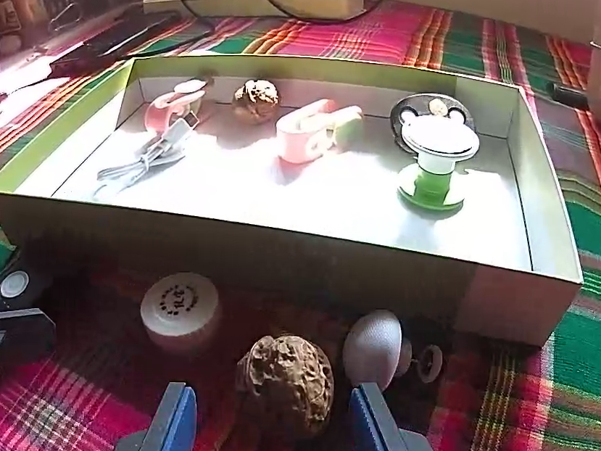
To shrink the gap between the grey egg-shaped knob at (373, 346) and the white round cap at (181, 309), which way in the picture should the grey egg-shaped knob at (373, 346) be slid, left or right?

left

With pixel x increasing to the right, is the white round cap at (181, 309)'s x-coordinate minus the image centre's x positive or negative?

negative

